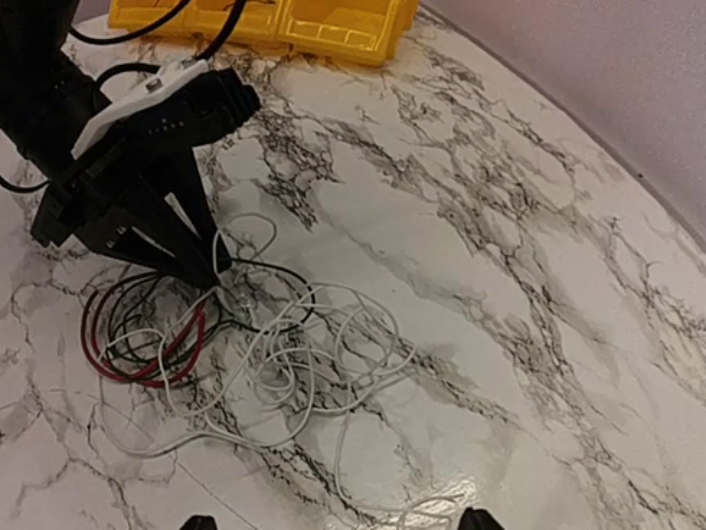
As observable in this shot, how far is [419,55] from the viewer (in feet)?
1.786

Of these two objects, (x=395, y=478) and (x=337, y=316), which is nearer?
(x=395, y=478)

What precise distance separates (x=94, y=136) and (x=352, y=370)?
0.640 ft

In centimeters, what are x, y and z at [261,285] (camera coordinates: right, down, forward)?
(-6.1, 1.4, 32.9)

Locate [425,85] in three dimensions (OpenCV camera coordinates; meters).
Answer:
(0.077, -0.190, 0.500)

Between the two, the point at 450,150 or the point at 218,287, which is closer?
the point at 218,287

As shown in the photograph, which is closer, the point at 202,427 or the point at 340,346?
the point at 202,427

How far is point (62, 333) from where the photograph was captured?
0.294 m

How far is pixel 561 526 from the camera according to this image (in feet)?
0.782

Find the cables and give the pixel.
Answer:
(275, 350)

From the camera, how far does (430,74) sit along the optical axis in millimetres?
517

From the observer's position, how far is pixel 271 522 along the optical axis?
0.771 feet

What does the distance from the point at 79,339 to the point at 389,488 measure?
21.9 cm

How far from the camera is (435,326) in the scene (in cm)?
31.8

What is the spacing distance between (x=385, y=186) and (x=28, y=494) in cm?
33.9

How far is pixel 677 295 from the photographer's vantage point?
34.8 cm

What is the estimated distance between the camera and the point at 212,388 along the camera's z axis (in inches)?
11.06

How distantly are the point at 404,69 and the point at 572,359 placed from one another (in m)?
0.361
